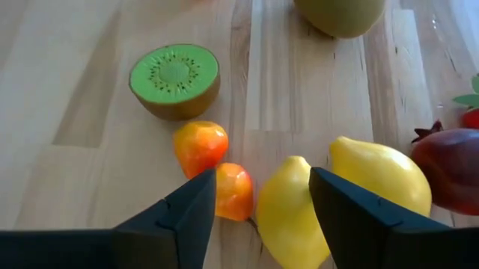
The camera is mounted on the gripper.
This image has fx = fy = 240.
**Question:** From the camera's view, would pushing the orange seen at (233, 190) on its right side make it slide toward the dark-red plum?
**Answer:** no

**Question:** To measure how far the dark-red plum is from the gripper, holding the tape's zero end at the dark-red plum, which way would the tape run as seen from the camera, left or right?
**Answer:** left

